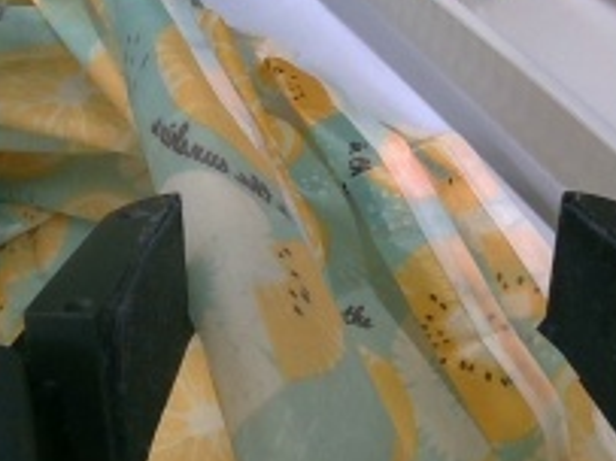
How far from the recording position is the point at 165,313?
0.270 ft

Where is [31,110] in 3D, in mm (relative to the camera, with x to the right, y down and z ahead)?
(-78, -34, 189)

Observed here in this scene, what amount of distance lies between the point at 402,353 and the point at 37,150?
12.5 centimetres

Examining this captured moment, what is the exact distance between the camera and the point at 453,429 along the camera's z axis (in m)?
0.152

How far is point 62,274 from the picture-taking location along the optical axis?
72mm

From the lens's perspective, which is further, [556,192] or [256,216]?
[556,192]

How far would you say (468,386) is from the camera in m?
0.151

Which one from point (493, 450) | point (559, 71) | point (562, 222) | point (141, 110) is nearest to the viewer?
point (562, 222)

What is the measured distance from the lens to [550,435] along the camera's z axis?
0.446 feet

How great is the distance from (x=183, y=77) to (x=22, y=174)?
0.426 feet

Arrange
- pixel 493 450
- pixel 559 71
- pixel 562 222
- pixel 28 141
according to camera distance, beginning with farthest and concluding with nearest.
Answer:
pixel 559 71 → pixel 28 141 → pixel 493 450 → pixel 562 222

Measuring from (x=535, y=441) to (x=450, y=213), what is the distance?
0.056m

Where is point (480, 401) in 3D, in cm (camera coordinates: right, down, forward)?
(4.0, 3.9, 15.0)

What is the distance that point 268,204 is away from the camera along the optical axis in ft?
0.377

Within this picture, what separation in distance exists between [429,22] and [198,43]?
3.60 inches

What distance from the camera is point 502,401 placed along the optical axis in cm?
14.7

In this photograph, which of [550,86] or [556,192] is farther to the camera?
[556,192]

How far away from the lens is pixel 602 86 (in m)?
0.216

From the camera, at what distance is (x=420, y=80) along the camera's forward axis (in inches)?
9.23

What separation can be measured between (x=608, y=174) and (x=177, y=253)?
0.409ft

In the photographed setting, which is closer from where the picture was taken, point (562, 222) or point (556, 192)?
point (562, 222)

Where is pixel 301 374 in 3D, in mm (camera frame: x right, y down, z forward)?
(-1, 20, 94)
